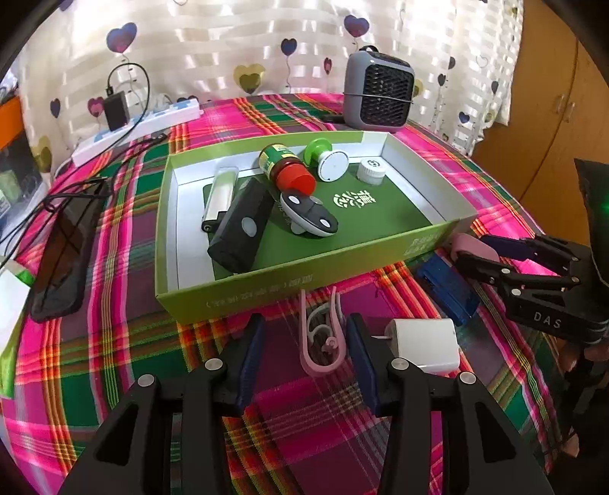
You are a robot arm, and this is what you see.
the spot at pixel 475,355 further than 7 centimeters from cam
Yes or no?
Yes.

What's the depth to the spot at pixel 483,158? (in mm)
722 millimeters.

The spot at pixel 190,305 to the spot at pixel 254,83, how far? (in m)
0.498 meters.

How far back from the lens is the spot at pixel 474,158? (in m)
0.758 meters.

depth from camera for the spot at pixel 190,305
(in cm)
10.5 centimeters.

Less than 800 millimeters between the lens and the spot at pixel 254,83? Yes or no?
Yes.

